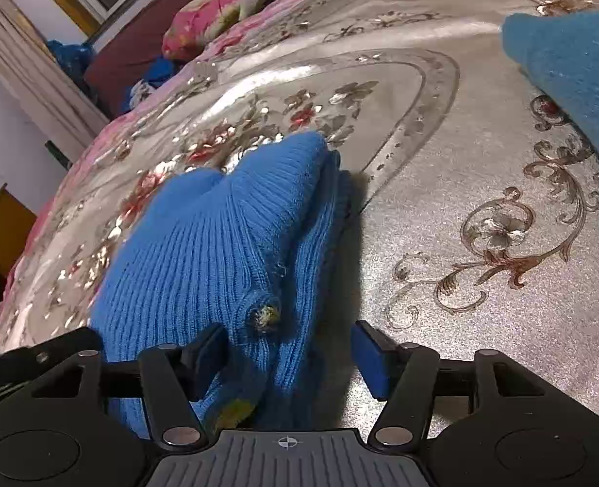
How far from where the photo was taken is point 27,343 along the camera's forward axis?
41.1cm

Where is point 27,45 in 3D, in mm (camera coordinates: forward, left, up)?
(1599, 1760, 1297)

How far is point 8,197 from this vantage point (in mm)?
1280

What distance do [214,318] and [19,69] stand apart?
2639 mm

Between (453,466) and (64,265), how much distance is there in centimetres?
61.7

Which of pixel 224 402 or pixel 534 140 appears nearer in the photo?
pixel 224 402

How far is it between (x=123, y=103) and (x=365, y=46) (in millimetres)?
2086

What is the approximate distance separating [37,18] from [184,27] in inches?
52.53

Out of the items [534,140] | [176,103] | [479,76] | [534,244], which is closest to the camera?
[534,244]

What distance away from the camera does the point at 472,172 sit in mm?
184

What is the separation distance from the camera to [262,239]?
0.151 m

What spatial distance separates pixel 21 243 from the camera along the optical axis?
4.209 feet

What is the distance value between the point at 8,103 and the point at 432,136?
278.9cm

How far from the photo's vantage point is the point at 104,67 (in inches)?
73.65

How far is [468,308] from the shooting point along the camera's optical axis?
142mm

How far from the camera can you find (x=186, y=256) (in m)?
0.155

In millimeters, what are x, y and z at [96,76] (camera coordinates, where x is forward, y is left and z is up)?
(1909, 1308, 1084)

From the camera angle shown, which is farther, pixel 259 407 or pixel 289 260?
pixel 289 260

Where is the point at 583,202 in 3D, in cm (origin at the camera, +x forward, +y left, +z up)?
(13.3, -13.5, 1.9)

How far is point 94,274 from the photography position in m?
0.416

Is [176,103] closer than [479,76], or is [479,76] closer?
[479,76]

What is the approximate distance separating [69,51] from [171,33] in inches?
37.47

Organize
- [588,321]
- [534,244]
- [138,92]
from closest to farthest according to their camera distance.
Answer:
[588,321] < [534,244] < [138,92]
